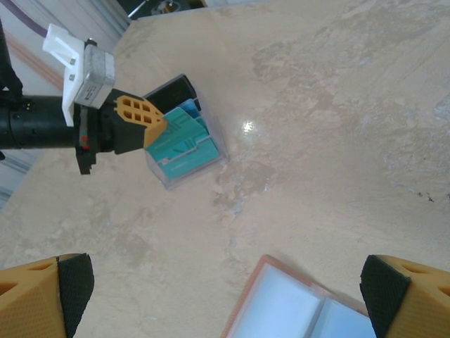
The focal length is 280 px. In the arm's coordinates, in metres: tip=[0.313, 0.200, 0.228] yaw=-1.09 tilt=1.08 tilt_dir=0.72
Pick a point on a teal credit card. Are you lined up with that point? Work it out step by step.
Teal credit card: pixel (185, 147)
Spot straight below the gripper: (318, 313)
Gap right in the image: about -0.143 m
Gap up in the image: about 0.210 m
Image right, in the arm's axes = (cos(yaw), sin(yaw)) = (cos(-1.09), sin(-1.09)) = (0.462, -0.887)
Image up, in the arm's axes = (-sin(yaw), cos(yaw)) = (0.887, 0.462)
Move = gap right * image right + gap up * image up = -0.143 * (0.462, -0.887) + 0.210 * (0.887, 0.462) = (0.120, 0.224) m
New position = tip + move = (0.313, 0.200) + (0.120, 0.224) = (0.433, 0.424) m
Length of the move = sqrt(0.120^2 + 0.224^2) = 0.254 m
Lined up (within 0.02 m)? 0.254 >= 0.02, so no
